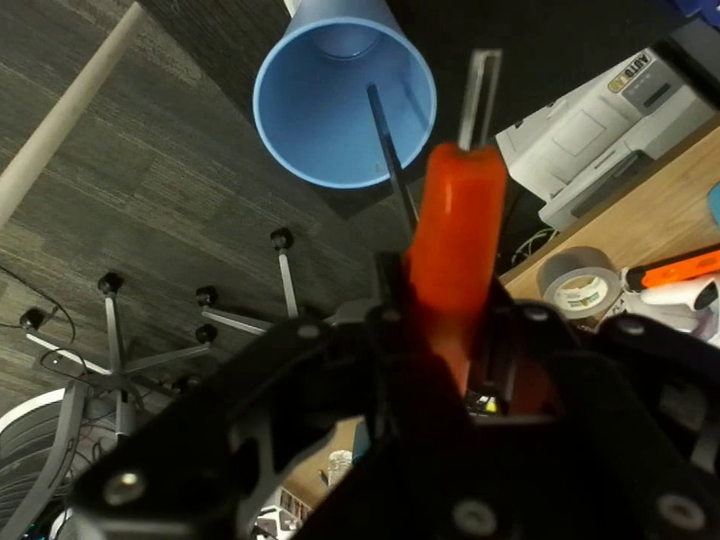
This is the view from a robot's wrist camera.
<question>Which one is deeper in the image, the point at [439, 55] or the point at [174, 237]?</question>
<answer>The point at [174, 237]</answer>
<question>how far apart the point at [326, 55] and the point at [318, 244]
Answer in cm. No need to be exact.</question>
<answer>121 centimetres</answer>
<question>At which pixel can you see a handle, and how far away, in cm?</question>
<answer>[459, 224], 13 centimetres</answer>
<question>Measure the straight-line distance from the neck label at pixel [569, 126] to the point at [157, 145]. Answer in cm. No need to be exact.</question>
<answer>No neck label visible</answer>
